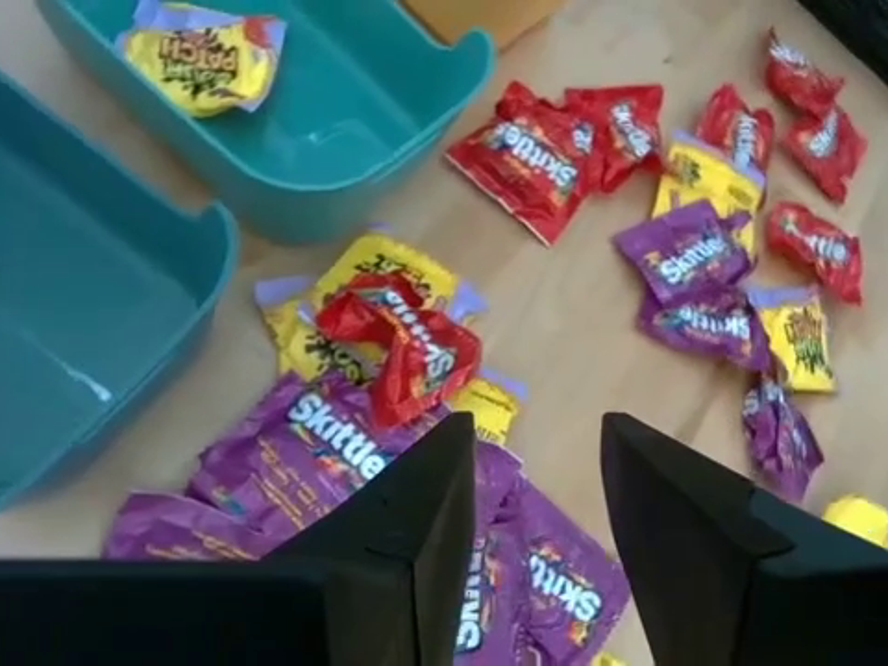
### Cropping slivers off the image's upper edge, which object is lost sooner, the candy located at column 805, row 237 or the purple packet located at column 785, row 450?
The candy

### If the candy located at column 805, row 237 were nudged slightly to the right in the image, would the gap between it and the red packet located at column 374, row 313 in the photo shrink?
No

### If you packed items into a bag while scanning the picture left to right, would the candy located at column 805, row 237 go in after the red packet located at column 374, row 313?
Yes

